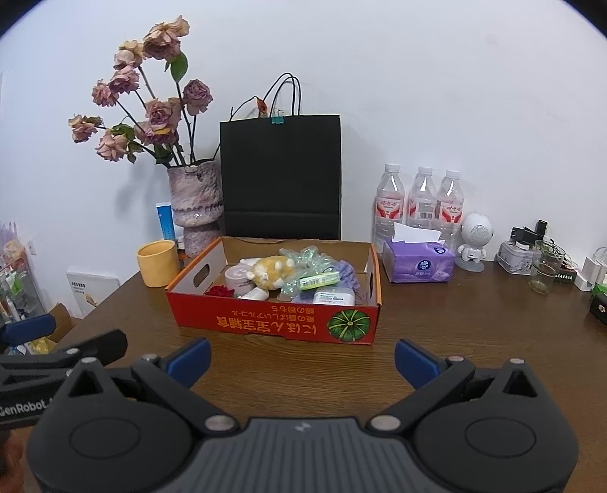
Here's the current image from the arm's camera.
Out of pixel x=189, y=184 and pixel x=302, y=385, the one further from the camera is pixel x=189, y=184.
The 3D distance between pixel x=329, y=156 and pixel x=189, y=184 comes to 0.319 m.
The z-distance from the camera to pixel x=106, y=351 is 0.132 m.
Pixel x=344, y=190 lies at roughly 0.653 m from the camera.
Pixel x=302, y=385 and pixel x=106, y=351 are 0.253 m apart.
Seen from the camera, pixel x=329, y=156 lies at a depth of 0.506 m.
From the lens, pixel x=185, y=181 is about 0.577 m away.
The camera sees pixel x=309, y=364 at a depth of 0.371 m.
